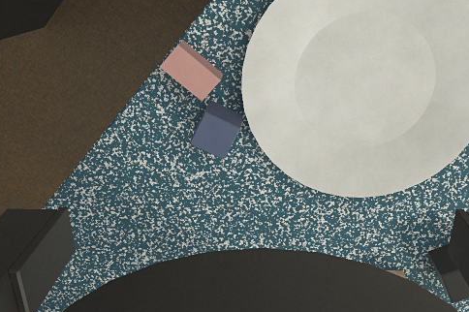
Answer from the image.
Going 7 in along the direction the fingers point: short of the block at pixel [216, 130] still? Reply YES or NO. YES
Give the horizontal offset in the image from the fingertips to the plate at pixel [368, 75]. 4.0 in right
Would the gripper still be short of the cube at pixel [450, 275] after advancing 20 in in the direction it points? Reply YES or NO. NO
